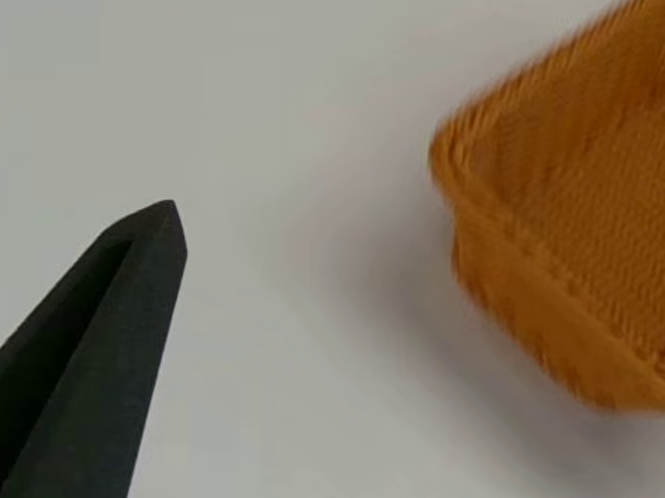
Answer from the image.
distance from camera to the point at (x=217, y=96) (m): 0.484
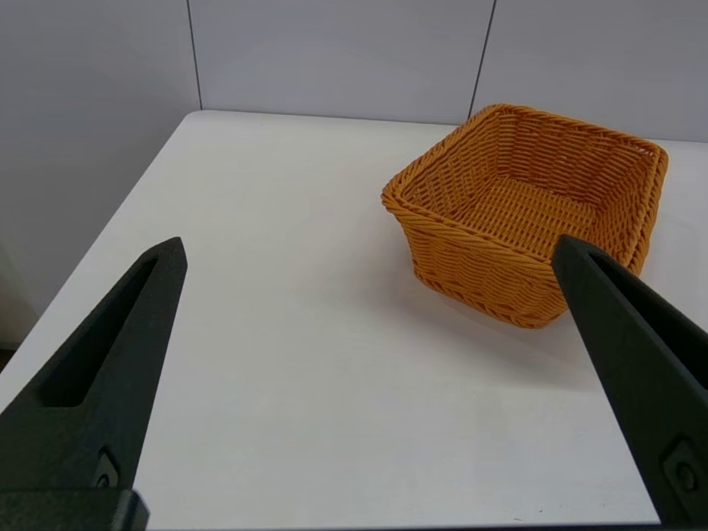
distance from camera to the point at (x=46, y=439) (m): 0.065
